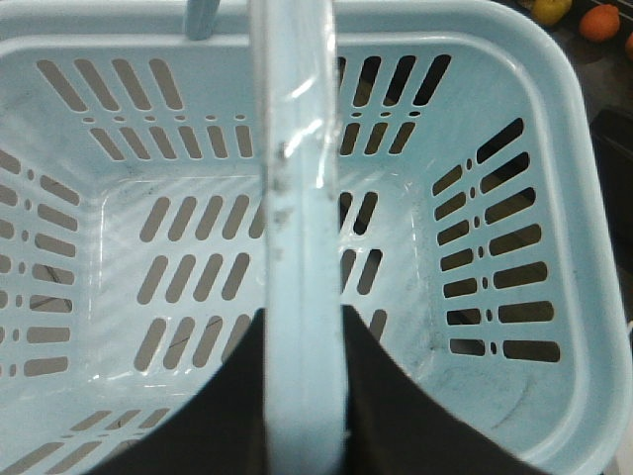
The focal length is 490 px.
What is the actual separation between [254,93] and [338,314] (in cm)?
19.4

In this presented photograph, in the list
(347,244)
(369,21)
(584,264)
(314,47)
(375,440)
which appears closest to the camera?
(375,440)

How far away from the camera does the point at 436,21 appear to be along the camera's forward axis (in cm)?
21.5

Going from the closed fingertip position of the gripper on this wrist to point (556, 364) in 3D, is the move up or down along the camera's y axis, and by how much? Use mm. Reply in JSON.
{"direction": "down", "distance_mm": 31}

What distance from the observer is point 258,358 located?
0.09 m

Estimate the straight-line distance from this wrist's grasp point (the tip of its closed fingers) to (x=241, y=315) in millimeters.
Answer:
216

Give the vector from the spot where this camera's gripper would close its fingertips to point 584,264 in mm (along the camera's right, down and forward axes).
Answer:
(109, -11, 73)

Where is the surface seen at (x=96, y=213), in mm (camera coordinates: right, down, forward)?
(-141, -2, 333)

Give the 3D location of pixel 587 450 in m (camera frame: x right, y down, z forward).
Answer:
(0.099, 0.082, 0.173)

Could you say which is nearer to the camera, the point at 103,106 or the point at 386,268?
the point at 103,106

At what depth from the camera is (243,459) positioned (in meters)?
0.06

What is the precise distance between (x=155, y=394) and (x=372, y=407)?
0.884 feet

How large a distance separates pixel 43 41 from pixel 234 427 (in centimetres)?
20.3

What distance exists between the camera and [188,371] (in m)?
0.32

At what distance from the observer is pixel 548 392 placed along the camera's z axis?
20.0 cm

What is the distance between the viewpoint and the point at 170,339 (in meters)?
0.32

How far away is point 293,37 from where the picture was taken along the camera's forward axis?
9.4cm

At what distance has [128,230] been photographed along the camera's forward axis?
34.1cm

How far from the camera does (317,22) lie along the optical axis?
3.73 inches

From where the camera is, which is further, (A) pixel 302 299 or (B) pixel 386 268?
(B) pixel 386 268

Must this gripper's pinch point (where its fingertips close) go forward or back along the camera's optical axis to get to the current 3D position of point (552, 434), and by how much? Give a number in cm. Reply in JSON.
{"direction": "forward", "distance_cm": 6.1}

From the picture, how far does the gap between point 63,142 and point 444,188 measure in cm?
23.3

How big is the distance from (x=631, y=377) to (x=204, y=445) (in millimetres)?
176

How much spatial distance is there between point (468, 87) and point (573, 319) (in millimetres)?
118

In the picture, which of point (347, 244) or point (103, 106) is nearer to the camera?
point (103, 106)

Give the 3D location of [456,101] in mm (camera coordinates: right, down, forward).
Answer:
(79, -60, 256)

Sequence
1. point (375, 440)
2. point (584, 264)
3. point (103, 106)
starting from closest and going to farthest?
point (375, 440) < point (584, 264) < point (103, 106)
